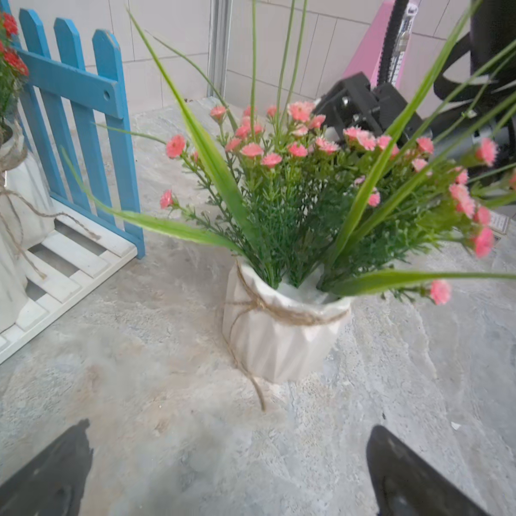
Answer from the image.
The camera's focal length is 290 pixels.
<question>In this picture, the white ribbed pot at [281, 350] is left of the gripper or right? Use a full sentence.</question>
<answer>Measured against the claw, the white ribbed pot at [281, 350] lies right.</answer>
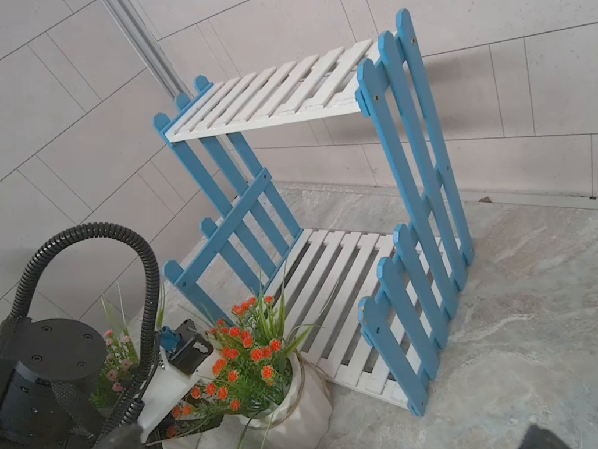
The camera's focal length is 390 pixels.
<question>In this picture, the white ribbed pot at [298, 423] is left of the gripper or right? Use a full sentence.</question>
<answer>Measured against the claw, the white ribbed pot at [298, 423] lies left.</answer>
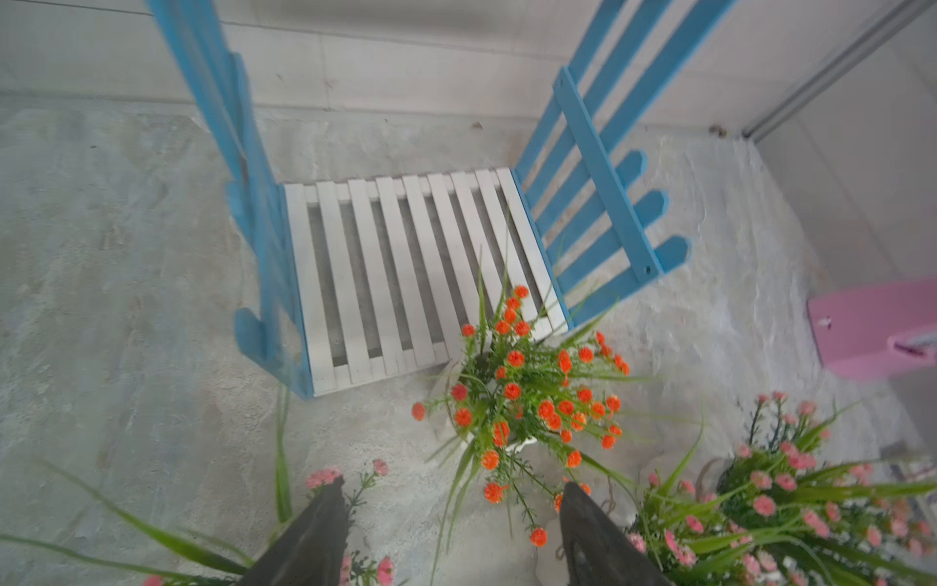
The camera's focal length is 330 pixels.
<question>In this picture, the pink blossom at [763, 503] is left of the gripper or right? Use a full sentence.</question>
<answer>Measured against the claw, the pink blossom at [763, 503] lies right.</answer>
